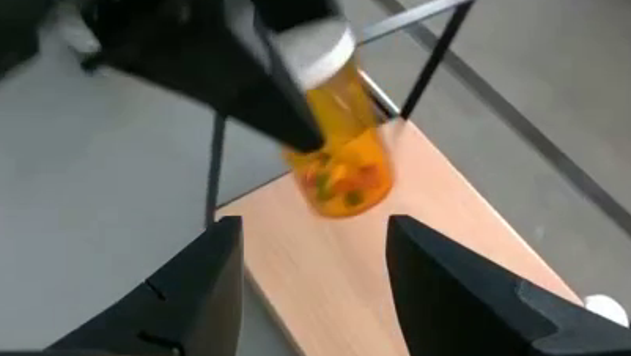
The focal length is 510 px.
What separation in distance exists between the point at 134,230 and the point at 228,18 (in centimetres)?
30.3

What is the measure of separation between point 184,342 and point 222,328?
0.02 metres

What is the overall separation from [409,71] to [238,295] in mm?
1798

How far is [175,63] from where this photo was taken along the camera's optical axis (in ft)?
0.50

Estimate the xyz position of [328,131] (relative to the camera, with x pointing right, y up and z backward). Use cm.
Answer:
(0.4, 1.7, -18.3)

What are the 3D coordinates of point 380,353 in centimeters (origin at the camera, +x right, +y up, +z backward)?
(4.2, -11.6, -34.7)

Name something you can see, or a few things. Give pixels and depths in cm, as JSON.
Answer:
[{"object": "orange medicine bottle", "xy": [340, 159], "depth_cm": 19.2}]

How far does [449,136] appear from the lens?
5.568ft

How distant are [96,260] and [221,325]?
33.8 cm

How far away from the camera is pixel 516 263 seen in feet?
1.34

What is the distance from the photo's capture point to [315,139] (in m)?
0.18

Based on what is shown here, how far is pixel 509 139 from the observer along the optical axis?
5.723 ft

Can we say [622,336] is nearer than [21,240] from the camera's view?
Yes

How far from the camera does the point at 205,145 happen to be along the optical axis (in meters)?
0.46

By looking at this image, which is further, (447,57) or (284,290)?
(447,57)

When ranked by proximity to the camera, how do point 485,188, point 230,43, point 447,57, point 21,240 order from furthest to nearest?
point 447,57 > point 485,188 > point 21,240 > point 230,43

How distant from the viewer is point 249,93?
160 millimetres

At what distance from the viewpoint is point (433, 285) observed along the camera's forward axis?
0.08 meters
